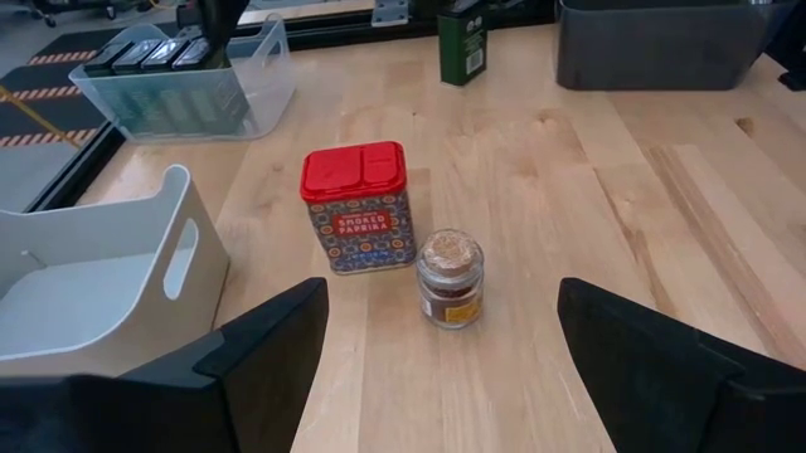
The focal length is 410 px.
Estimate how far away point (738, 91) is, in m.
0.400
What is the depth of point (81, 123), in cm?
222.7
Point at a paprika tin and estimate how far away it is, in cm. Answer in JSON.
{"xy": [357, 205], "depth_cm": 25.4}
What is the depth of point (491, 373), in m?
0.240
